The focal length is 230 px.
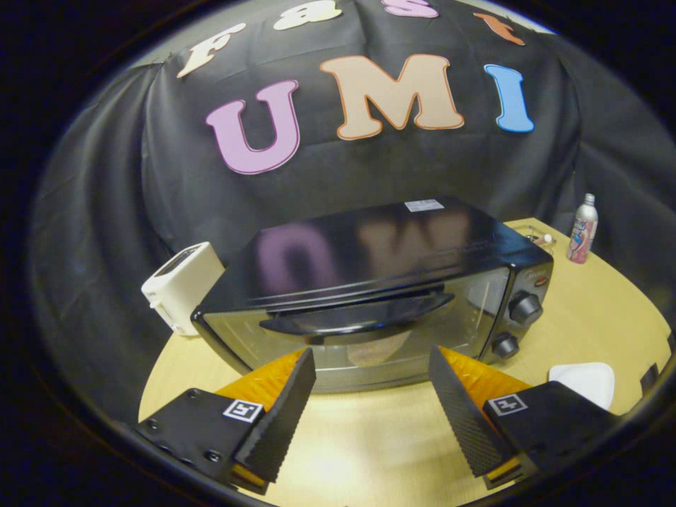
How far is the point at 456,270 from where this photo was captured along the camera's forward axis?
6.06 inches

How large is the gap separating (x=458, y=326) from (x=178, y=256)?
2.056 ft

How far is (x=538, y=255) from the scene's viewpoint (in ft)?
0.470

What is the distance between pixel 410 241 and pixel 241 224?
599 mm

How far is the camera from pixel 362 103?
1.554 ft

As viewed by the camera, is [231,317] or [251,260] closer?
[231,317]

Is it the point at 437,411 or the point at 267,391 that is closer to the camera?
the point at 267,391

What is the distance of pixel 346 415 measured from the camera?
220 mm

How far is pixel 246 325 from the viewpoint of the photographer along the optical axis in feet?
0.577

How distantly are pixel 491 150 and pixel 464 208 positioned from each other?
1.475 feet

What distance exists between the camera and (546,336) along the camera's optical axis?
0.736ft

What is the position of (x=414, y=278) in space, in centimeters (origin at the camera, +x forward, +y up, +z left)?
(15.9, -2.1, -5.5)

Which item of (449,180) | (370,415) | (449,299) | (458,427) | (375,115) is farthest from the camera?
(449,180)

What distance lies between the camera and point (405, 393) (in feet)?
0.768

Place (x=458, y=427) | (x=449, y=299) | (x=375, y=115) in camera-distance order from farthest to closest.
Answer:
(x=375, y=115)
(x=449, y=299)
(x=458, y=427)

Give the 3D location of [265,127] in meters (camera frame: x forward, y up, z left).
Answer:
(0.523, 0.393, 0.214)

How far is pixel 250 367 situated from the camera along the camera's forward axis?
21.7 centimetres

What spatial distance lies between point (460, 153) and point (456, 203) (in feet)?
1.179

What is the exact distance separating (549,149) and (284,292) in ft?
2.991

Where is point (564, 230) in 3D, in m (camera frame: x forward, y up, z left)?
(0.587, 0.124, -0.899)

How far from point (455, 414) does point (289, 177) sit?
64.7 cm

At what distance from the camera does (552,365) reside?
0.575ft

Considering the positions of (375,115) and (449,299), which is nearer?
(449,299)
